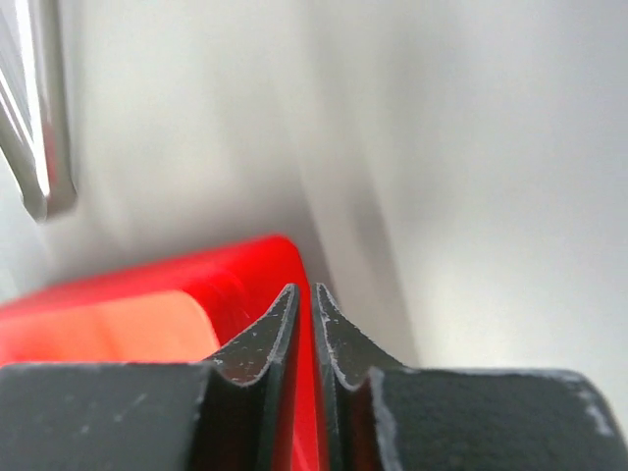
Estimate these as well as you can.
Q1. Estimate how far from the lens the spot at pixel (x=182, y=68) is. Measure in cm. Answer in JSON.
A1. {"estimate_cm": 20.5}

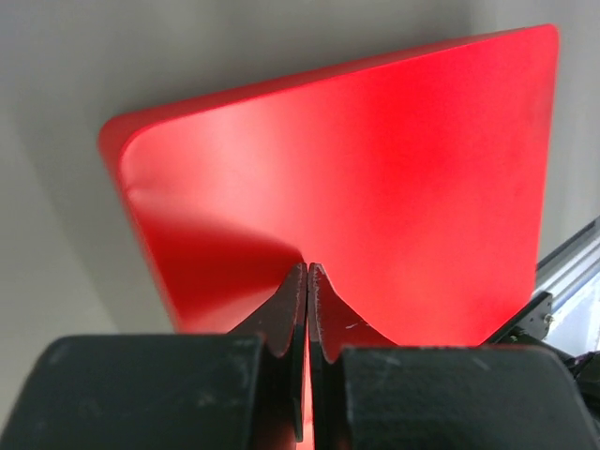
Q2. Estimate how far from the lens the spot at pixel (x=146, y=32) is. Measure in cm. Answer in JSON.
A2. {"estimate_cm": 15.3}

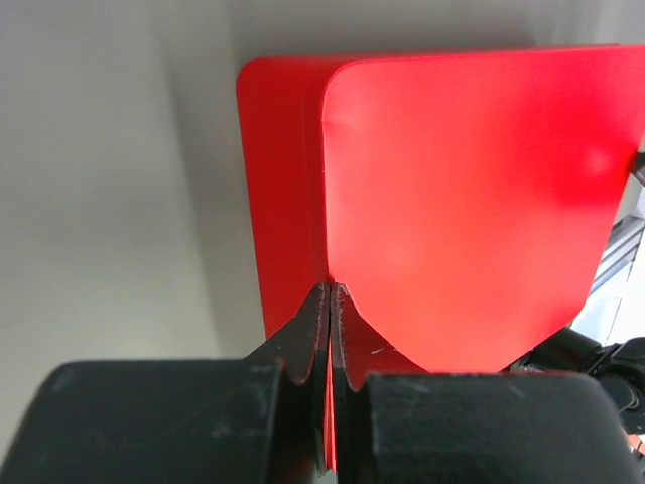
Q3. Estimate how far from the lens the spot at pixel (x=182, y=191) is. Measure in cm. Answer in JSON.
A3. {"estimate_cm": 16.8}

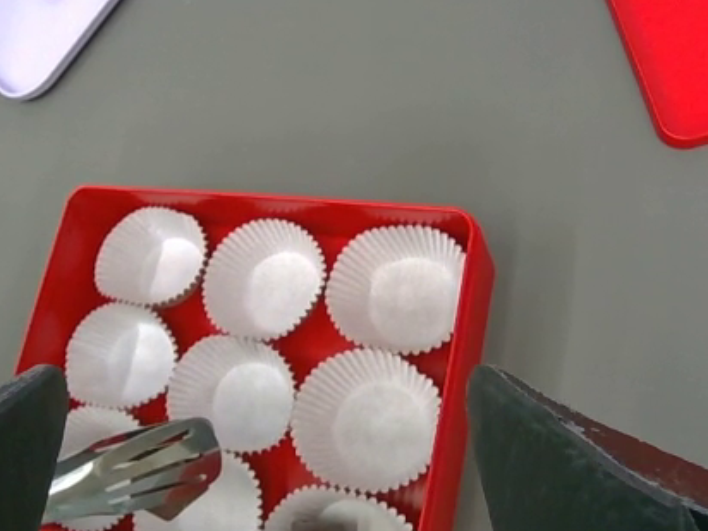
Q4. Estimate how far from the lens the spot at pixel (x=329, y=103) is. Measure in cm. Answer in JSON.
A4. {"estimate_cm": 43.4}

